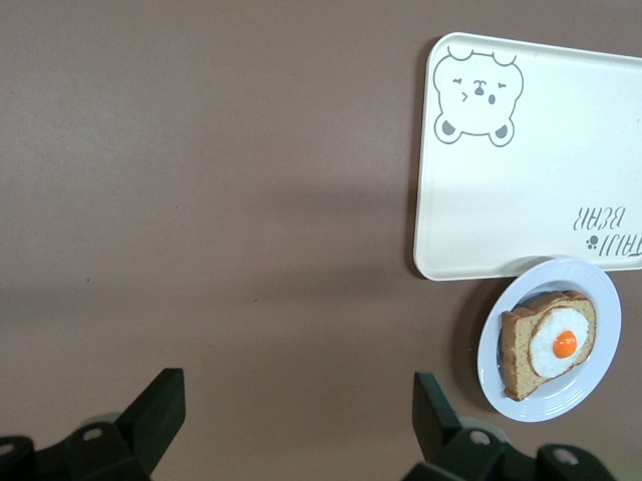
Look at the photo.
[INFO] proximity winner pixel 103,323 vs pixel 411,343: pixel 103,323
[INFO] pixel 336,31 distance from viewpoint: 38 cm
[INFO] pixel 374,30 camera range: 39 cm
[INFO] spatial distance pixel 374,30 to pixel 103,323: 39 cm
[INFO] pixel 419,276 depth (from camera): 46 cm
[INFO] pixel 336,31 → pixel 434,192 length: 20 cm
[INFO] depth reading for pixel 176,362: 40 cm
